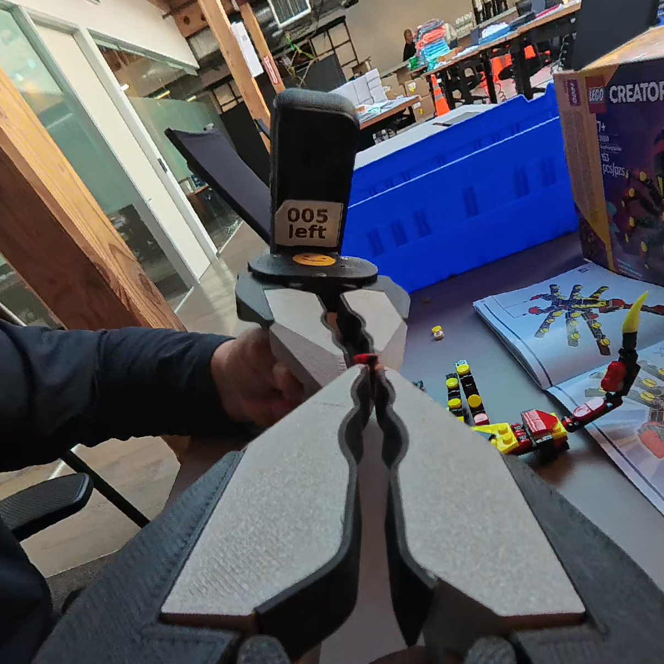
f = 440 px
the spot at pixel column 453, row 402 depth:
10.2 in.
the spot at pixel column 478, row 352 depth from viewpoint:
12.8 in.
the spot at pixel column 532, row 332 distance from viewpoint:
11.6 in.
foreground pick, the spot at pixel column 324, row 644 vs the spot at pixel column 78, row 354:
The spot at pixel column 324, row 644.
the spot at pixel column 118, row 287 or the spot at pixel column 521, row 81 in front:
The spot at pixel column 118, row 287.
3D dist the spot at pixel column 453, row 402 to the spot at pixel column 78, row 354:
13.4 in.
